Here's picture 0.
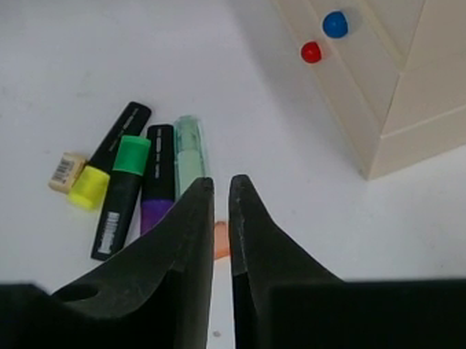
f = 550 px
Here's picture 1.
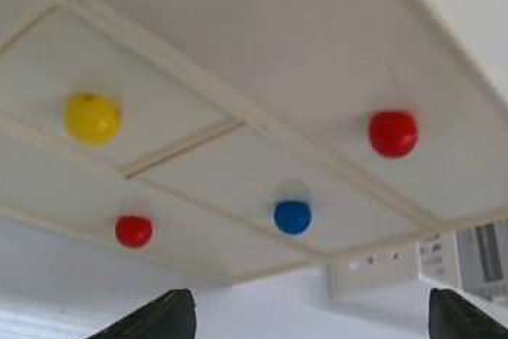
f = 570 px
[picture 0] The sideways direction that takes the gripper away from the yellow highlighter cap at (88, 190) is right.
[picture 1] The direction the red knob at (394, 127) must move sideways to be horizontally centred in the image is left.
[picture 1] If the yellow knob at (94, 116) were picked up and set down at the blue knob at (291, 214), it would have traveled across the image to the right.
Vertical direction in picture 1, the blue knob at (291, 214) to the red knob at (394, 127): up.
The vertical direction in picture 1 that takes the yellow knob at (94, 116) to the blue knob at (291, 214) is down.
